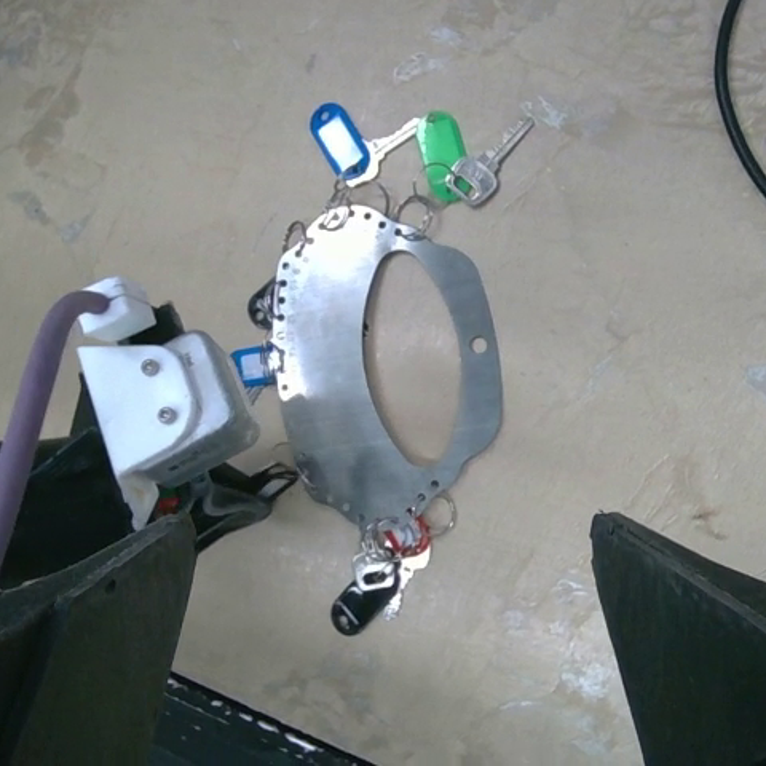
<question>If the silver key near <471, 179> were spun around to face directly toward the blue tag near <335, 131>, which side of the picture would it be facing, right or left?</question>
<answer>left</answer>
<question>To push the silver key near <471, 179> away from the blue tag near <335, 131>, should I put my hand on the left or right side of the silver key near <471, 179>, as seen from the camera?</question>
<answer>left</answer>
